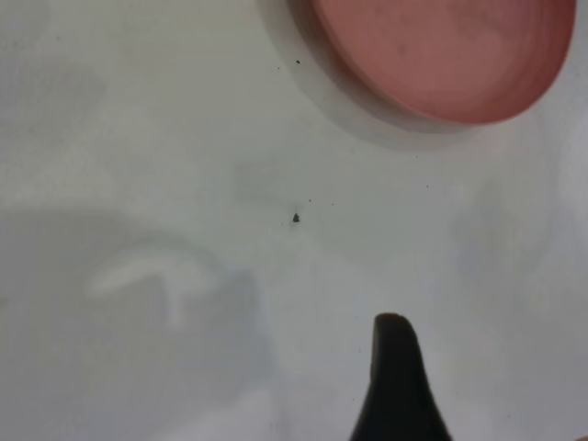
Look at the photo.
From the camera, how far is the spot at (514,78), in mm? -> 361 mm
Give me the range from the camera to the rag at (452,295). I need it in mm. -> Not in this picture
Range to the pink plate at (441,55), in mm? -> 344 mm
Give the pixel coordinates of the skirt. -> Not in this picture
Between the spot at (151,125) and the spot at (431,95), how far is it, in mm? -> 165 mm
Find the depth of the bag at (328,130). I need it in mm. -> Bag not visible
